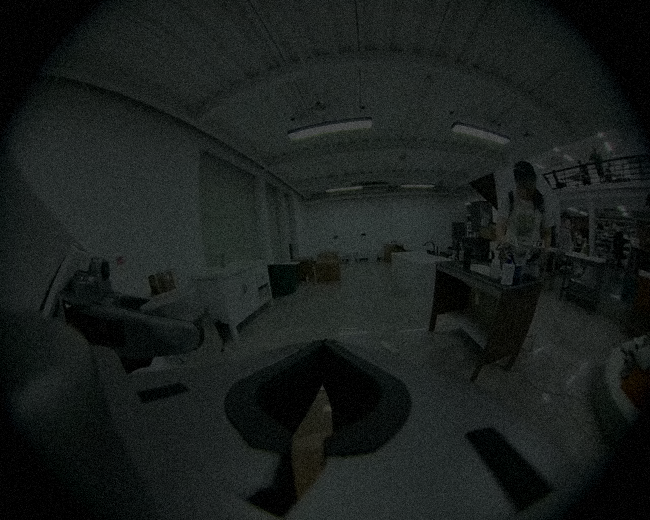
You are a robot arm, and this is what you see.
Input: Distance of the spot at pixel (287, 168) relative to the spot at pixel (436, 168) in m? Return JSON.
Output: {"value_m": 4.19}
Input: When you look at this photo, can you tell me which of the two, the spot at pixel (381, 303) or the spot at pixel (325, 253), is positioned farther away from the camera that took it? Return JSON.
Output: {"value": "spot at pixel (325, 253)"}
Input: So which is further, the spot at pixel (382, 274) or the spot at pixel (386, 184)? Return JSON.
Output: {"value": "spot at pixel (386, 184)"}
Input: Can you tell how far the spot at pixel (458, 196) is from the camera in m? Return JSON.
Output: {"value_m": 4.34}
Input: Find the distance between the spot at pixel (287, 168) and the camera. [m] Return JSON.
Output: {"value_m": 3.44}
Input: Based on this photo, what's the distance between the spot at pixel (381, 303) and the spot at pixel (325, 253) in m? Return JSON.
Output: {"value_m": 2.19}
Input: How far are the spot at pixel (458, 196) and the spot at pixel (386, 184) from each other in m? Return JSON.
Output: {"value_m": 2.94}
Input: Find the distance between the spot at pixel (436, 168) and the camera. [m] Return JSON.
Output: {"value_m": 3.47}
